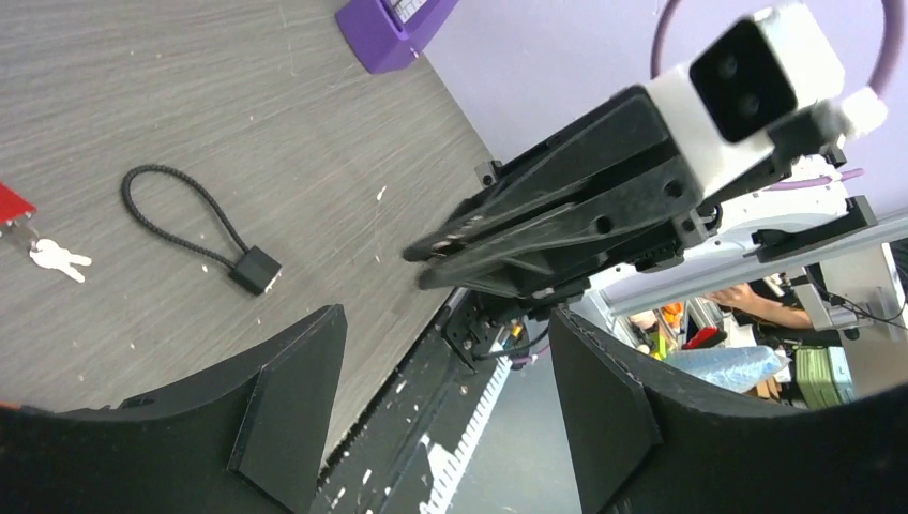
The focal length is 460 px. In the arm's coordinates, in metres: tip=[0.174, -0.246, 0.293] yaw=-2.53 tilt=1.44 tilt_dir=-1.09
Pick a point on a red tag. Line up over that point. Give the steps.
Red tag: pixel (12, 203)
Spot straight below the gripper: (169, 428)
Offset right in the image ≈ -0.131 m
Offset up in the image ≈ 0.118 m
Image right, in the arm's axes = (cos(yaw), sin(yaw)) = (cos(-2.53), sin(-2.53)) = (-0.819, -0.574)
Image up, in the arm's axes = (-sin(yaw), cos(yaw)) = (0.574, -0.819)
Move = offset right · image right + offset up · image up = -0.131 · (-0.819, -0.574) + 0.118 · (0.574, -0.819) = (0.175, -0.021) m
New position = tip + move = (0.174, -0.246) + (0.175, -0.021) = (0.349, -0.267) m
Distance to move = √(0.175² + (-0.021)²) = 0.176 m
Already lined up (within 0.02 m)? 0.176 ≥ 0.02, so no
